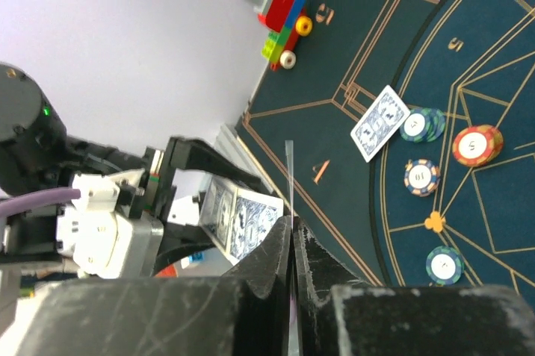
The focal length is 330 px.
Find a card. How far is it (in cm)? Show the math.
Location: (382, 119)
Endpoints: (358, 148), (399, 98)
Size in pixels = √((399 − 358)² + (148 − 98)²) = 65 px
True size ≈ 8.8 cm
Depth = focal length × true size ÷ size in pixels = 330 × 8.8 ÷ 65 = 44.7 cm
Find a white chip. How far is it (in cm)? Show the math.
Location: (441, 265)
Endpoints: (435, 275), (452, 258)
Size in pixels = √((452 − 435)² + (275 − 258)²) = 24 px
True size ≈ 2.7 cm
Depth = focal length × true size ÷ size in pixels = 330 × 2.7 ÷ 24 = 37.1 cm
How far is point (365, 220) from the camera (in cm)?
45.5
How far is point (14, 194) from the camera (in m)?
0.240
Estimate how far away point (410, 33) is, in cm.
42.8
